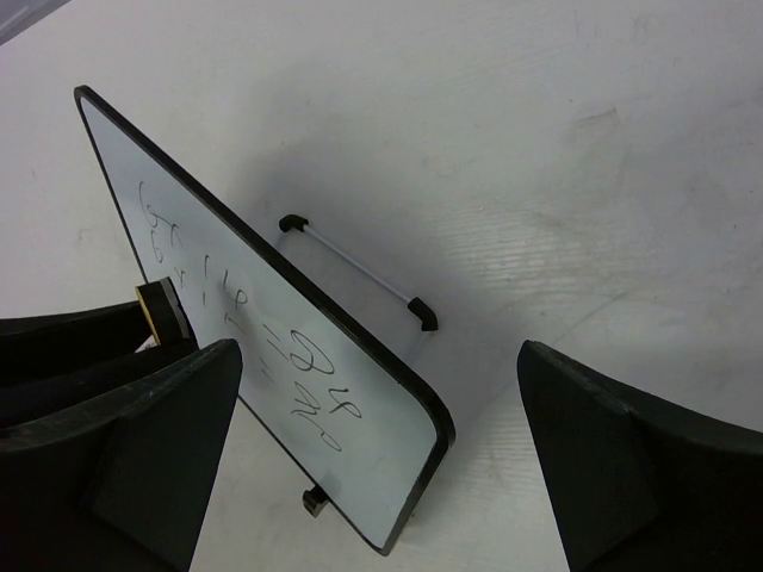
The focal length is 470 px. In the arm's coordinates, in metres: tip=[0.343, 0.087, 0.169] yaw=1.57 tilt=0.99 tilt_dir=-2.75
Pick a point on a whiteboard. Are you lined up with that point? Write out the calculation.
Whiteboard: at (366, 429)
Spot straight below the gripper: (508, 317)
Gap right in the picture ~ -0.035 m
Gap up in the picture ~ -0.047 m
Picture right, in the arm's axes = (cos(yaw), sin(yaw)) = (cos(1.57), sin(1.57)) = (0.001, 1.000)
Picture up, in the arm's axes = (-sin(yaw), cos(yaw)) = (-1.000, 0.001)
Move = gap right * picture right + gap up * picture up = -0.035 * (0.001, 1.000) + (-0.047) * (-1.000, 0.001) = (0.047, -0.035) m
Target = tip + move = (0.343, 0.087) + (0.047, -0.035) = (0.390, 0.052) m
Distance to move = sqrt(0.047**2 + (-0.035)**2) = 0.059 m
Lined up (within 0.02 m)? 0.059 >= 0.02, so no
